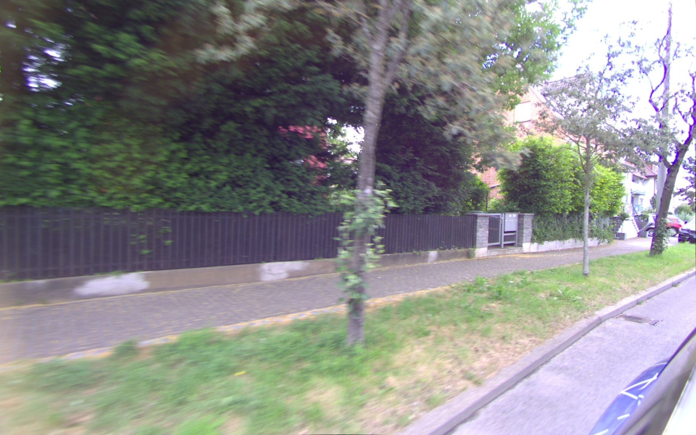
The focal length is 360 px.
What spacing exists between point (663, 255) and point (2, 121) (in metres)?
16.2

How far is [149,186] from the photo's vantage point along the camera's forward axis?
5068mm

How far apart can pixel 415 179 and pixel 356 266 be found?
263cm

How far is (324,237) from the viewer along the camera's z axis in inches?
318

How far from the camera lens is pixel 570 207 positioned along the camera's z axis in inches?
502

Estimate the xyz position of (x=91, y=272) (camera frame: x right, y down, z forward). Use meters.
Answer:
(-3.36, 0.76, 4.79)

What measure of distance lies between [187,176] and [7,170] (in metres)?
2.05

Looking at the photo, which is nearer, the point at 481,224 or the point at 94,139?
the point at 94,139

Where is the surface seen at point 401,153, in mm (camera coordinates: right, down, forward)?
(1302, -1292, 8015)

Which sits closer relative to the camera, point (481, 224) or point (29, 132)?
point (29, 132)

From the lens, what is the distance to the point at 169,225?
18.5 ft

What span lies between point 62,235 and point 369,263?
5294mm

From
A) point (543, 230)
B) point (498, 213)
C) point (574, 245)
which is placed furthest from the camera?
point (574, 245)

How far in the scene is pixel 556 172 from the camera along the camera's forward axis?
39.7 feet

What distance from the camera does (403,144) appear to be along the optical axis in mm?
9068

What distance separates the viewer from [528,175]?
12.3 m

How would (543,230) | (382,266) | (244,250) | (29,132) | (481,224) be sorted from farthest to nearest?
1. (543,230)
2. (481,224)
3. (382,266)
4. (244,250)
5. (29,132)

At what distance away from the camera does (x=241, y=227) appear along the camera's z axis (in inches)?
236

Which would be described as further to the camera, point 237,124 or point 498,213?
point 498,213

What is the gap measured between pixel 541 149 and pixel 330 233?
27.6 feet

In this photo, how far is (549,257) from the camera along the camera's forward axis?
34.4 feet

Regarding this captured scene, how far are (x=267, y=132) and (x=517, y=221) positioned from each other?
30.4 feet

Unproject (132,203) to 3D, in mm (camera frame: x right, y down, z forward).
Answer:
(-2968, -135, 5061)
